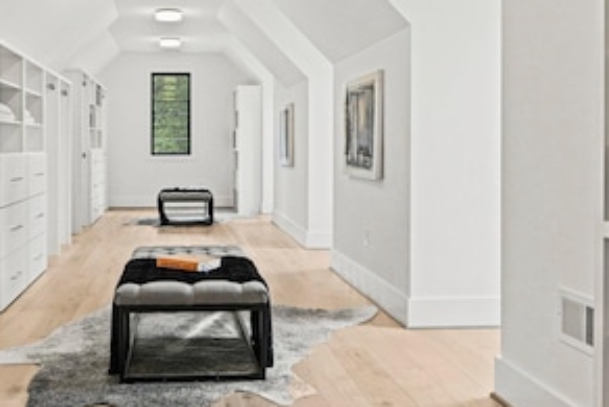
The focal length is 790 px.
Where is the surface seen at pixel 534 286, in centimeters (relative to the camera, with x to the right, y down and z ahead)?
(93, 33, 336)

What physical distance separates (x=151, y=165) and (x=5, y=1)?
7673 mm

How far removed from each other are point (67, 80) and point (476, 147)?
532cm

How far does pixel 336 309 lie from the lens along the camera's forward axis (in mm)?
5395

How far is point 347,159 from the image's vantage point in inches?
255

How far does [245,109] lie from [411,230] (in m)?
7.08

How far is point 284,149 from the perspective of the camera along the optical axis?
993 cm

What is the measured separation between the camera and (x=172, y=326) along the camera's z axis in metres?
4.66

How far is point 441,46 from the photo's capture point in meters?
4.85

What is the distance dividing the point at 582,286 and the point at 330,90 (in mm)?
5829

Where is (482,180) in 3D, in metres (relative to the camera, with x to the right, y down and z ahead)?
(1.08, -0.15, 4.99)

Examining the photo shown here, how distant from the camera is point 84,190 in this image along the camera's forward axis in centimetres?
1001

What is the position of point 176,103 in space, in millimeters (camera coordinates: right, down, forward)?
(-2178, -1698, 13174)

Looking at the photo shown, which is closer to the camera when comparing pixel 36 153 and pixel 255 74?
pixel 36 153

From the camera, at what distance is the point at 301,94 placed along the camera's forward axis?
8886mm

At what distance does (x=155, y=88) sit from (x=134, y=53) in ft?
2.26

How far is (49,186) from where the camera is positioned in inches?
290

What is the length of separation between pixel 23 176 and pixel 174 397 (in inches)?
110

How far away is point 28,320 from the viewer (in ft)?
16.1

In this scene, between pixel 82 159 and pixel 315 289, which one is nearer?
pixel 315 289

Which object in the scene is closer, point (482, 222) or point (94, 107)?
point (482, 222)

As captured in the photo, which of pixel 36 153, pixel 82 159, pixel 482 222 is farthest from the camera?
pixel 82 159

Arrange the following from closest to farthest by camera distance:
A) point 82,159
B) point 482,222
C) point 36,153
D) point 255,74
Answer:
point 482,222, point 36,153, point 82,159, point 255,74
